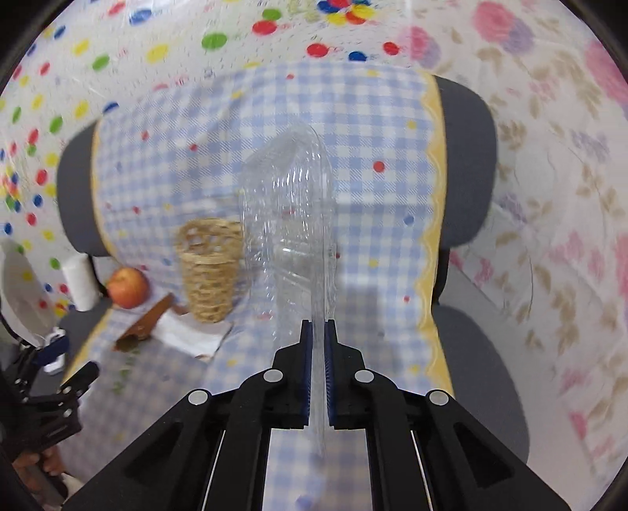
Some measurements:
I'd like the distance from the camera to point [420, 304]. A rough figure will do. About 35 cm.
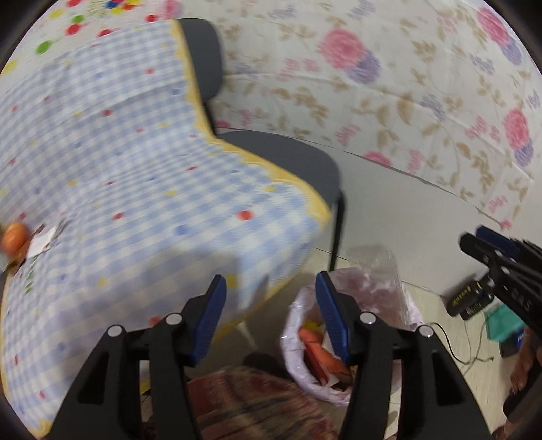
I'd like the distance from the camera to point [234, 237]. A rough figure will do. About 21 cm.
